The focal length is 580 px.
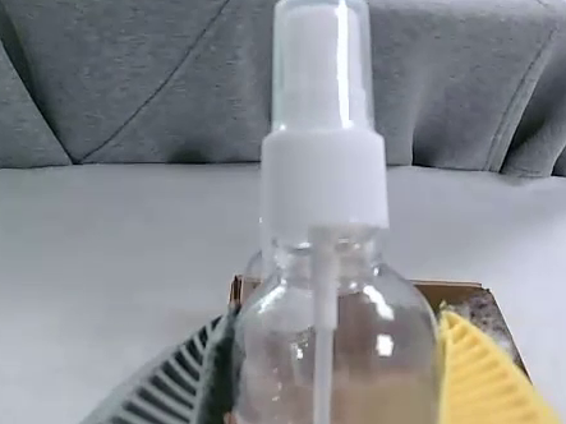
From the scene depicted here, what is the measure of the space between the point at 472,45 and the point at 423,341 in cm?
43.4

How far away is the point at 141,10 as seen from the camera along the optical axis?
0.45 m

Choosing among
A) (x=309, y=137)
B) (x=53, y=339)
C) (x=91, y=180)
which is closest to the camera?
(x=309, y=137)

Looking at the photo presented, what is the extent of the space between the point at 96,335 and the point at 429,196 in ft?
1.01

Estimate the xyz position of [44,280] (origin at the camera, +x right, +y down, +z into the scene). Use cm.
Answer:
(-16.5, 4.7, 41.0)

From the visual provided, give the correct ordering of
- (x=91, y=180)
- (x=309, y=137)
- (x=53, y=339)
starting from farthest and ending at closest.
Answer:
(x=91, y=180), (x=53, y=339), (x=309, y=137)

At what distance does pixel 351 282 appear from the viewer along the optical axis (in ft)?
0.33

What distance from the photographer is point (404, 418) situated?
10.0 centimetres

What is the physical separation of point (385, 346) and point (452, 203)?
436mm

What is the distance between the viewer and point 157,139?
1.699ft

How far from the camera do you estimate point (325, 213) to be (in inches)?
3.76

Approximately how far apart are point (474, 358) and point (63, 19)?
0.44 metres

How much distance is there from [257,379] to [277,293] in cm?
1.6

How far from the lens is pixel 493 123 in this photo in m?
0.54

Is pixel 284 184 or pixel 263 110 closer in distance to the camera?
pixel 284 184

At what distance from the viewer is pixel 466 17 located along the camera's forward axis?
0.47 meters

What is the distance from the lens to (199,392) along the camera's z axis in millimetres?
97

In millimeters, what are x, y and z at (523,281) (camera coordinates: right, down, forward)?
(183, 53, 434)

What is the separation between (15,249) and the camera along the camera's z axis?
434 millimetres

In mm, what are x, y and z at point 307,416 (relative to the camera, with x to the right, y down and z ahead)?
(4, 36, 102)

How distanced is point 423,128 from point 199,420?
1.567ft

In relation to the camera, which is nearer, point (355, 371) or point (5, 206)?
point (355, 371)
